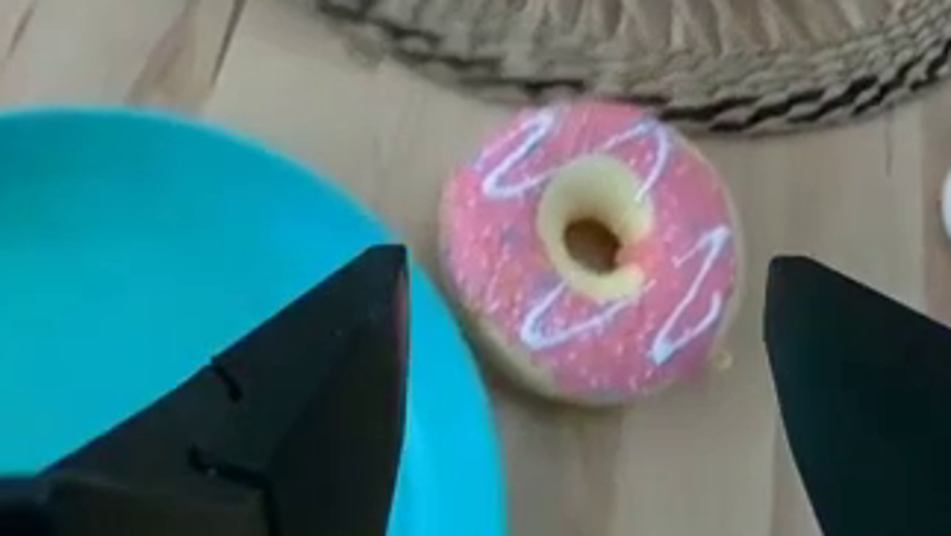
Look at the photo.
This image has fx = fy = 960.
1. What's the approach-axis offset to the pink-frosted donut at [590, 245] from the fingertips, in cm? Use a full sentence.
Projected onto the approach axis, the distance from the fingertips to the pink-frosted donut at [590, 245] comes to 14.6 centimeters.
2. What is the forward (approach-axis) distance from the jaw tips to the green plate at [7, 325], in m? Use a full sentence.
Depth-wise, along the approach, the green plate at [7, 325] lies in front of the fingers by 0.109 meters.
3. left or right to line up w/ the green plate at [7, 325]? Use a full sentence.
With respect to the fingers, the green plate at [7, 325] is located on the left.
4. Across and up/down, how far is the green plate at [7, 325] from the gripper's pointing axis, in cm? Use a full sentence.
Aligning the claw with the green plate at [7, 325] in the gripper's frame takes 13.7 centimeters left and 7.1 centimeters down.
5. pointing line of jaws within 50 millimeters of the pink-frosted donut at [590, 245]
nope
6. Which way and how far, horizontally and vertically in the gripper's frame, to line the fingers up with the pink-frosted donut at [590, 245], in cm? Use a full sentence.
To center the pink-frosted donut at [590, 245] on the tool axis, the gripper moves 1.1 centimeters right and 6.6 centimeters down.
